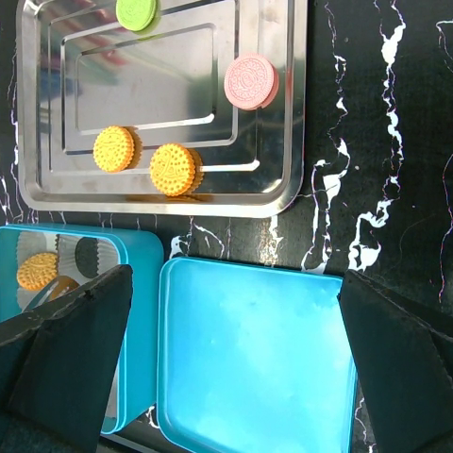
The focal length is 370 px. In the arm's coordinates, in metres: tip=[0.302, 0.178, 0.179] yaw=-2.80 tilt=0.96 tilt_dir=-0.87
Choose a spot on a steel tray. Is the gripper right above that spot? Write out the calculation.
Steel tray: pixel (294, 142)
Spot straight below the gripper: (328, 253)
Error right in the picture ≈ -0.023 m
Error up in the picture ≈ 0.090 m
Picture right, in the arm's axes = (cos(yaw), sin(yaw)) = (cos(-2.80), sin(-2.80)) = (-0.942, -0.335)
Picture up, in the arm's axes = (-sin(yaw), cos(yaw)) = (0.335, -0.942)
Move = error right · picture right + error up · picture up = -0.023 · (-0.942, -0.335) + 0.090 · (0.335, -0.942) = (0.052, -0.077) m
Target = tip + move = (0.302, 0.178) + (0.052, -0.077) = (0.354, 0.101) m
Distance to move = √(0.052² + (-0.077)²) = 0.093 m
Lined up (within 0.02 m)? 0.093 ≥ 0.02, so no
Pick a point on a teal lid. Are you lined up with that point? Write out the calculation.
Teal lid: pixel (253, 359)
Spot straight below the gripper: (328, 253)
Error right in the picture ≈ -0.068 m
Error up in the picture ≈ -0.095 m
Picture right, in the arm's axes = (cos(yaw), sin(yaw)) = (cos(-2.80), sin(-2.80)) = (-0.942, -0.335)
Picture up, in the arm's axes = (-sin(yaw), cos(yaw)) = (0.335, -0.942)
Move = error right · picture right + error up · picture up = -0.068 · (-0.942, -0.335) + (-0.095) · (0.335, -0.942) = (0.032, 0.112) m
Target = tip + move = (0.302, 0.178) + (0.032, 0.112) = (0.334, 0.290) m
Distance to move = √(0.032² + 0.112²) = 0.116 m
Lined up (within 0.02 m)? 0.116 ≥ 0.02, so no
